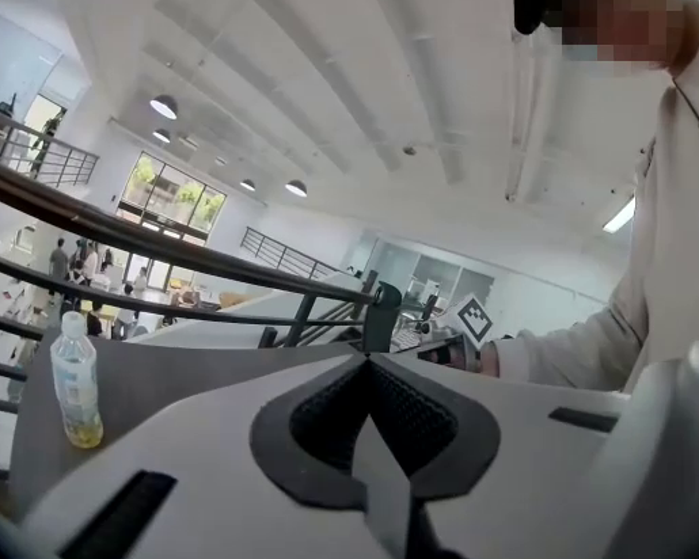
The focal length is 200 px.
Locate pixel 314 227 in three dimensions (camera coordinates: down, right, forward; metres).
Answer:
(-1.463, -1.013, 5.643)

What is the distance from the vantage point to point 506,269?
2.962 meters

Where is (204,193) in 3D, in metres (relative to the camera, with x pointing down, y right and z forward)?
(-2.717, -4.907, 5.765)

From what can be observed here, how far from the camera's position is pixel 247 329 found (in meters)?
2.311

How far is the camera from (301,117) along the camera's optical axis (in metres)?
3.492

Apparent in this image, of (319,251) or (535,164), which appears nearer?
(535,164)

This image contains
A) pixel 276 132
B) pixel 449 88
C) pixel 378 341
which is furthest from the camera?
pixel 276 132

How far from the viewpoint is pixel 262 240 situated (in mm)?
6583

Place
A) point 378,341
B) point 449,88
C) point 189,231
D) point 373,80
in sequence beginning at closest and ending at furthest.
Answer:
point 378,341, point 449,88, point 373,80, point 189,231

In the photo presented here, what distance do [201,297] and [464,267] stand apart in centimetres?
816.8

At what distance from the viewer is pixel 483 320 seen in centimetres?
26.9

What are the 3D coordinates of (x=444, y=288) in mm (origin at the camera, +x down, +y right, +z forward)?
(272, 2485, 5066)

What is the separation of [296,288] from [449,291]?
16.201 feet

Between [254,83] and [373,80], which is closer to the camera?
[373,80]

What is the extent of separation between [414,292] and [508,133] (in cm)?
439.3

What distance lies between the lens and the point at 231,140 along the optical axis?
494.5 cm

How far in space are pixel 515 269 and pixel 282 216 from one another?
21.535 feet

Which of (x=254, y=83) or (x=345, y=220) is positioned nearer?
(x=254, y=83)

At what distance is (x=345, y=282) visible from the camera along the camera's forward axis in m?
3.533

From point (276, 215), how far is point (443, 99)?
6.185 m

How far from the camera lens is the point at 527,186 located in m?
2.279

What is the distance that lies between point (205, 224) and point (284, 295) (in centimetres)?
567.6

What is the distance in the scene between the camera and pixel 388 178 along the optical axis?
4.538 meters
